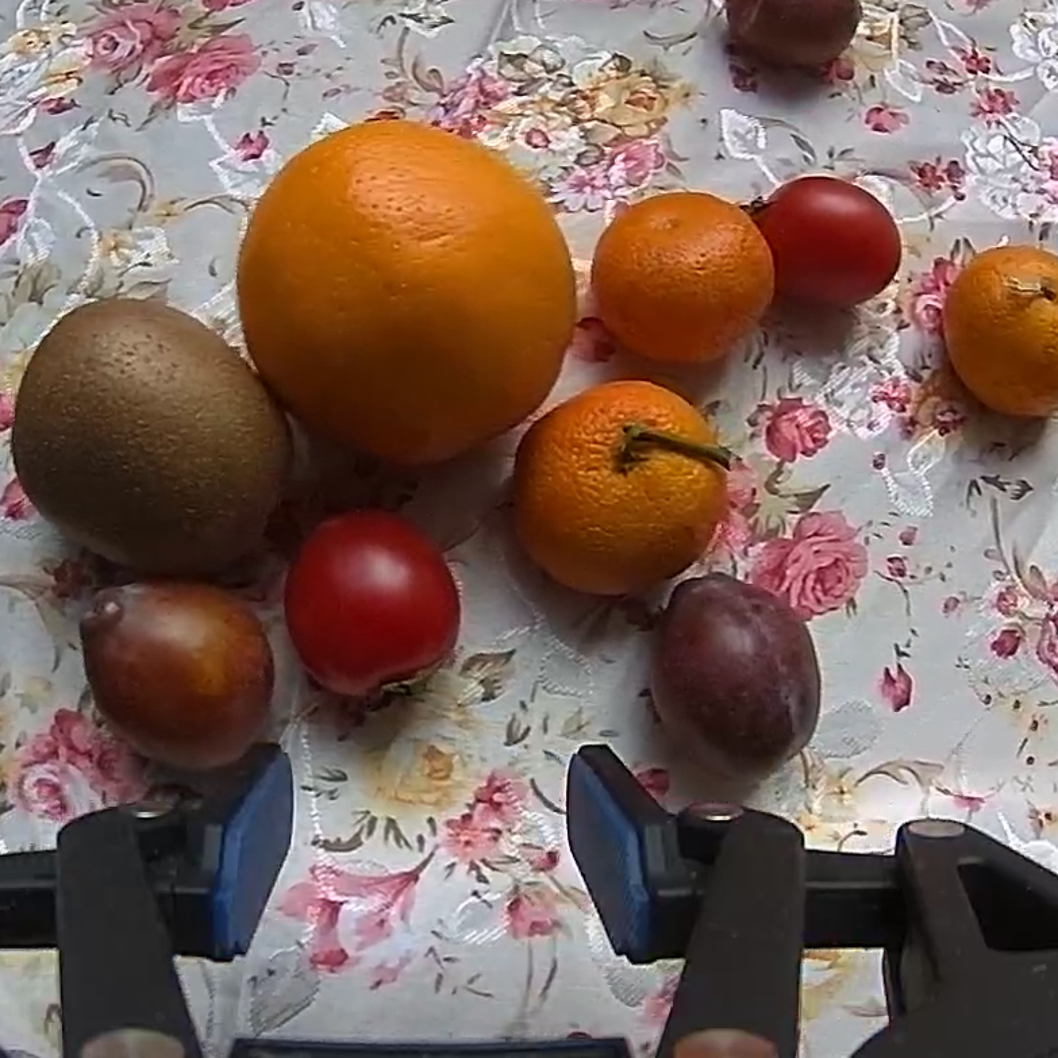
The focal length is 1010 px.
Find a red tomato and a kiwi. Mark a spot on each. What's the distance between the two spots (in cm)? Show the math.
Red tomato: at (374, 600), depth ≈ 18.6 cm
Kiwi: at (149, 442), depth ≈ 17.6 cm
Offset across the image ≈ 4.9 cm
Depth offset = 18.6 − 17.6 = 1.0 cm
Straight-line distance = √(offset across the image² + depth offset²) = √(4.9² + 1.0²) = 5.0 cm
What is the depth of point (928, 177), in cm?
24.9
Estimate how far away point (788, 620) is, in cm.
18.6
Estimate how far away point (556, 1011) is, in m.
0.174
